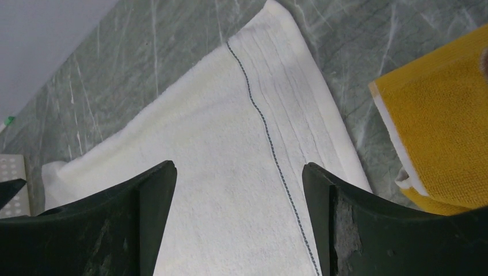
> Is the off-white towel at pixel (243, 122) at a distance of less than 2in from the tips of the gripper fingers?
no
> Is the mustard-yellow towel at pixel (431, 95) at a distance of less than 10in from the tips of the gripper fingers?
yes
